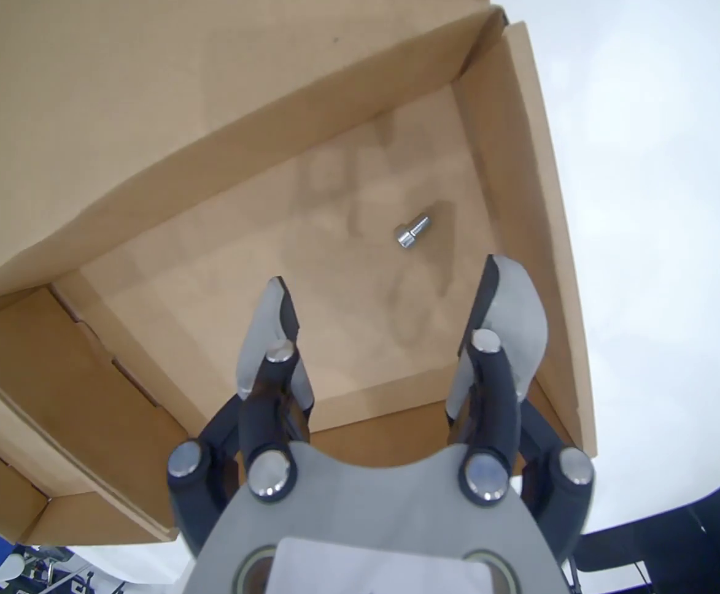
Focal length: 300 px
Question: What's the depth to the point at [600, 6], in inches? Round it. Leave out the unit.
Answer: 4

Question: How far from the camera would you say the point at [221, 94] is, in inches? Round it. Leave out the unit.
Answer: 4

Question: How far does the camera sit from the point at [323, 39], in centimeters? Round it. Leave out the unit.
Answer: 8

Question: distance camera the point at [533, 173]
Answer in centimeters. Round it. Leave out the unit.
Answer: 10

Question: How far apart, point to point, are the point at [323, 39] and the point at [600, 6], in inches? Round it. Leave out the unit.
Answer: 6

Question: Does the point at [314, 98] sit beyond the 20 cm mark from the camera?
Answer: no

